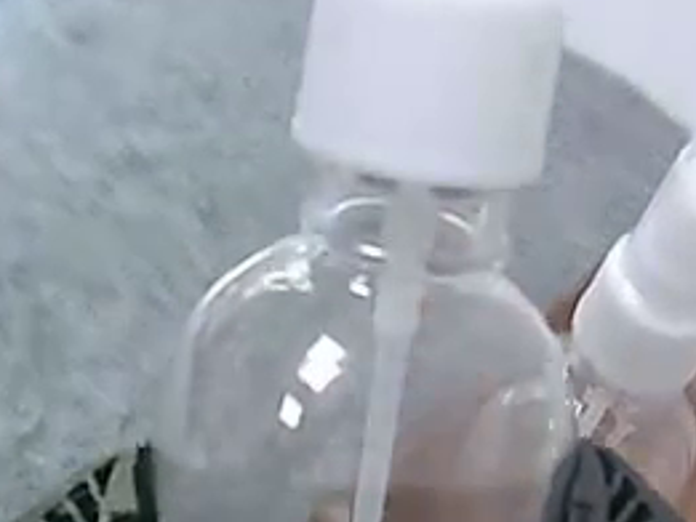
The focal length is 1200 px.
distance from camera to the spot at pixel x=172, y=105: 43.5 centimeters
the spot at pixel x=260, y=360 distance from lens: 11.9 centimeters
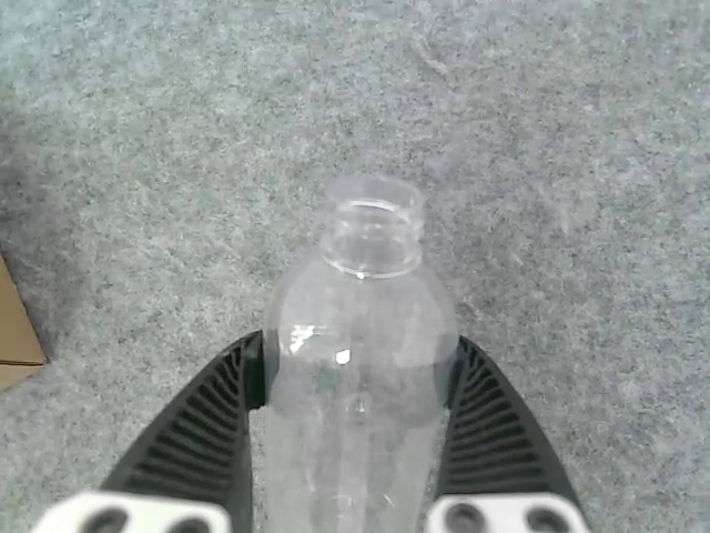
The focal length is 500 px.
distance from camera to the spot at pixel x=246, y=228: 23.2 centimeters
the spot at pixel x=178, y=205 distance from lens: 23.6 centimeters
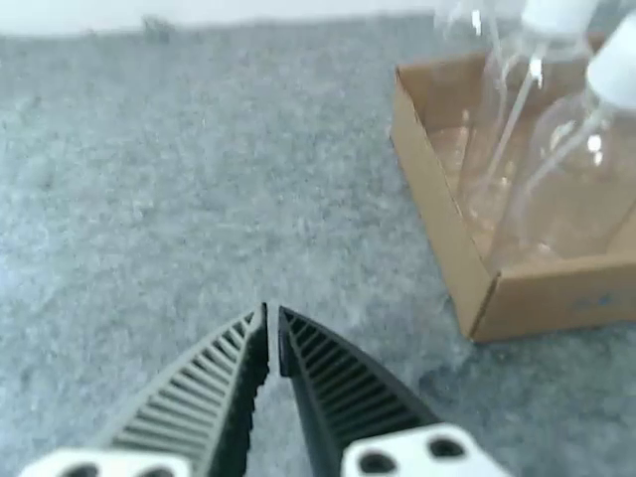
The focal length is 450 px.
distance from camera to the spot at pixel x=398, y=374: 19.0 centimeters
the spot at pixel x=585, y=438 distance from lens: 17.0 centimeters
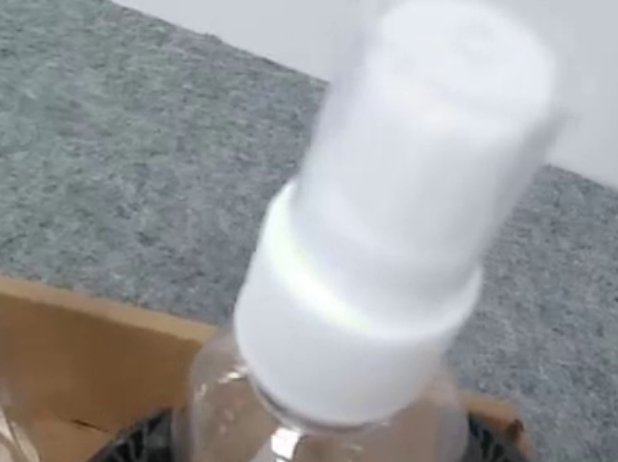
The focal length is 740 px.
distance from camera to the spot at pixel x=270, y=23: 30.4 centimeters
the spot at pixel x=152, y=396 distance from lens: 17.8 centimeters
